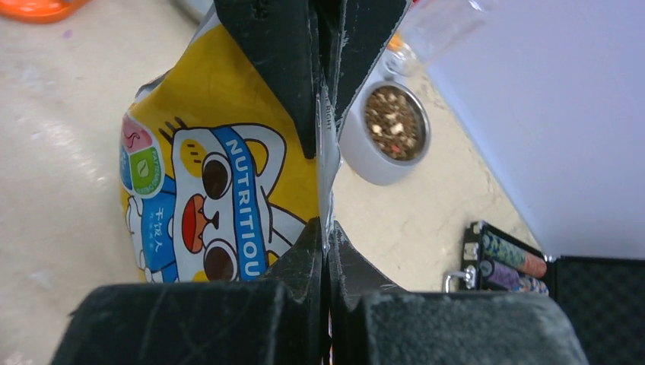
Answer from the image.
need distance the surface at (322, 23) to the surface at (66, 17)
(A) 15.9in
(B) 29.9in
(A)
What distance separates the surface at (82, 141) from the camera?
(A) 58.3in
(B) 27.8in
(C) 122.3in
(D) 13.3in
(D)
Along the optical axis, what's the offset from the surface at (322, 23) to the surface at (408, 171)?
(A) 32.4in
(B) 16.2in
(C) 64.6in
(B)
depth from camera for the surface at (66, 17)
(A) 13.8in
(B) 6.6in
(A)
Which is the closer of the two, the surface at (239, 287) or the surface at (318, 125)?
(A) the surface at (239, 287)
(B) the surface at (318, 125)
(A)
